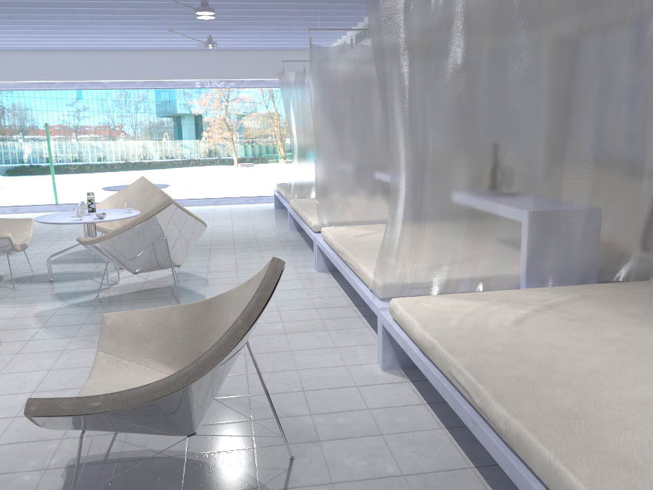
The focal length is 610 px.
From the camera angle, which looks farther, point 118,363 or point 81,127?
point 81,127

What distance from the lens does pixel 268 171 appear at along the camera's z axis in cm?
1175

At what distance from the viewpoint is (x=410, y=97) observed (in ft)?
9.22

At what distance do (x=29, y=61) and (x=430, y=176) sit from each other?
8.25 meters

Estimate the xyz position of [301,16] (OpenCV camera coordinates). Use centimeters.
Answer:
(-29, -259, 692)

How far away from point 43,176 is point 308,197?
20.5 feet

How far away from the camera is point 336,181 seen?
5.12 m

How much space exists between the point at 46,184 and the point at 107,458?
1004cm

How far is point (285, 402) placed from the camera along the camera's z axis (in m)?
2.69

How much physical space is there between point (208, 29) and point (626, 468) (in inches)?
294

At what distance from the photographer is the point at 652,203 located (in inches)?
124

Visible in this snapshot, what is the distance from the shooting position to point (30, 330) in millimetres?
3768

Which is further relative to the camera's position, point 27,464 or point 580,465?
point 27,464

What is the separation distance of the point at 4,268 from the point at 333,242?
128 inches

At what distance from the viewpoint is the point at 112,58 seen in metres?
9.29

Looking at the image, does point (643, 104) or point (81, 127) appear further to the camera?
point (81, 127)

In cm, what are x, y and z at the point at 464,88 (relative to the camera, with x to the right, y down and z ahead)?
(65, -73, 286)

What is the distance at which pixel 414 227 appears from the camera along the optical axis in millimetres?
2952

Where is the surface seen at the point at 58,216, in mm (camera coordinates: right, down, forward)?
(-2193, -230, 4974)

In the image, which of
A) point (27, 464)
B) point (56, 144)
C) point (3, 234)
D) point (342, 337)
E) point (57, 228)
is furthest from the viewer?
point (56, 144)

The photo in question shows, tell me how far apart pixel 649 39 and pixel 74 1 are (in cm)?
515

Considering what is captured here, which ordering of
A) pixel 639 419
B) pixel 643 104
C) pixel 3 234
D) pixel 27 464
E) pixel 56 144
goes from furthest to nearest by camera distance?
pixel 56 144
pixel 3 234
pixel 643 104
pixel 27 464
pixel 639 419

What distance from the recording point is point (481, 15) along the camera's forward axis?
111 inches
